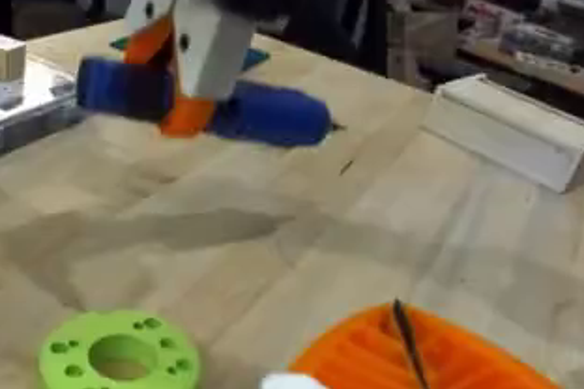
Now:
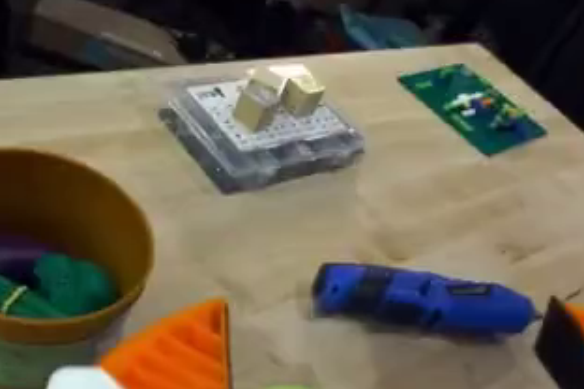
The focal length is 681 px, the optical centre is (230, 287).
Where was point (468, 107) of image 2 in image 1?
hidden
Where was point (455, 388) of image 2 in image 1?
[270, 266]
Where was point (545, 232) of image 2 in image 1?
hidden
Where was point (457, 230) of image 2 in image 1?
[218, 143]
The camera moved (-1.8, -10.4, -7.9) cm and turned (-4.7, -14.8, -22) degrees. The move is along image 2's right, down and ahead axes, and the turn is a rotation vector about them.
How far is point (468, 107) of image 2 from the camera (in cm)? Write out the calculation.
Same point in image 1: hidden, so can't triangulate
Depth ~ 100.9 cm
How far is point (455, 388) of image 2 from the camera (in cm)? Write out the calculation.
Same point in image 1: (270, 266)
Lens distortion: small
Without the rotation = (270, 266) rotated by (4.7, 14.8, 22) degrees = (466, 261)
Parallax in y = 261 - 388 = -127 px
Pixels from centre = 261 - 287 = -26 px
Depth = (focal length * move down - pixels from centre * move ahead) / parallax = (681 * (-10.4) - (-26) * (-7.9)) / (-127) = (-7082.4 - 205.4) / (-127) = -7287.8 / (-127) = 57.4 cm
